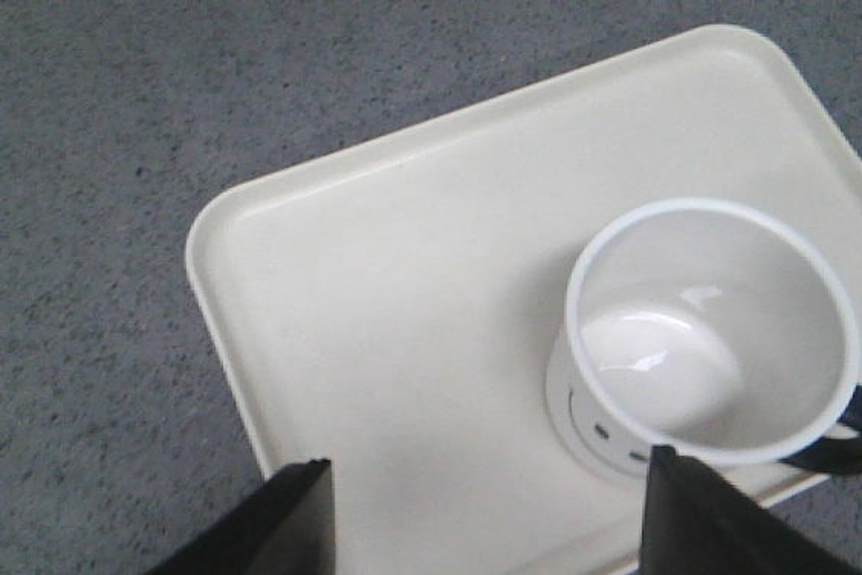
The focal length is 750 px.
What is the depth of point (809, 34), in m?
0.397
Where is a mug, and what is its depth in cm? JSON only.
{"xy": [708, 343], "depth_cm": 32.6}
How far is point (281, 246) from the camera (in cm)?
33.5
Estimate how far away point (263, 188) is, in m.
0.335
